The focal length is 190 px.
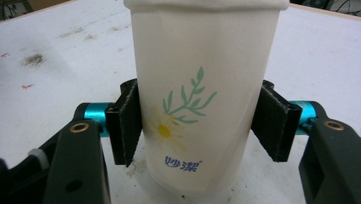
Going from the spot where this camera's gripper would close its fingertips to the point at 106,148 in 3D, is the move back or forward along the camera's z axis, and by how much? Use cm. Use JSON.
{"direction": "forward", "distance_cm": 2.0}

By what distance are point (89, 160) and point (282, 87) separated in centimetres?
17.3

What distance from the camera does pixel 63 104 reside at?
175 millimetres

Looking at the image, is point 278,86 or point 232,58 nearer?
point 232,58

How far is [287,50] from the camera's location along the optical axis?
21.2cm

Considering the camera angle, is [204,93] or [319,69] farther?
[319,69]

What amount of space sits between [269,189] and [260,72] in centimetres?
7.9

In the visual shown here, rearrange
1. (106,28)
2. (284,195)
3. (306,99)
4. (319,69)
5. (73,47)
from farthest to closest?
(106,28) > (73,47) > (319,69) > (306,99) > (284,195)

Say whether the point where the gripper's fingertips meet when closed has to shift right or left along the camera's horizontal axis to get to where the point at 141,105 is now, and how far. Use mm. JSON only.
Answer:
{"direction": "left", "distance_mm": 27}

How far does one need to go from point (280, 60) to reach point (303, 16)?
12.7 cm

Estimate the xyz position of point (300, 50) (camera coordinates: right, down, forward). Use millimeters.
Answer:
(137, -59, 210)

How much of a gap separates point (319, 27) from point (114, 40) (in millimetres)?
276

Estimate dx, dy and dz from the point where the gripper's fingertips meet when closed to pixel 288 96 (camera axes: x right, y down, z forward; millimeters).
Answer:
(87, -11, 51)

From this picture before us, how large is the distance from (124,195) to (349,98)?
0.639ft

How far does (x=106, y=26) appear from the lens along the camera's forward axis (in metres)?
0.287

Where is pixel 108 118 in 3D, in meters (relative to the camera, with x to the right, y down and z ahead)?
(-0.028, 0.007, 0.072)

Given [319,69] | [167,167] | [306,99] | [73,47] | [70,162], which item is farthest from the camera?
[73,47]

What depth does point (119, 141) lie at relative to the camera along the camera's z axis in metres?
0.074

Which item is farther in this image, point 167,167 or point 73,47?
point 73,47

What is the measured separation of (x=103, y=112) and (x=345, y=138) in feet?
0.288

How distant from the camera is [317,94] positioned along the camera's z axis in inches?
6.39

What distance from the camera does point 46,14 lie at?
0.339 metres

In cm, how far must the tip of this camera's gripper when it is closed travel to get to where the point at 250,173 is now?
5.5

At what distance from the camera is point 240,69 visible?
0.212ft

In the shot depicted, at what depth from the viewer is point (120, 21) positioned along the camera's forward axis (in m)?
0.299

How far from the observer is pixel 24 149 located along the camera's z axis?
14.2 centimetres

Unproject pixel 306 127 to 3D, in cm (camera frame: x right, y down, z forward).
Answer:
(5.2, 1.0, 7.6)
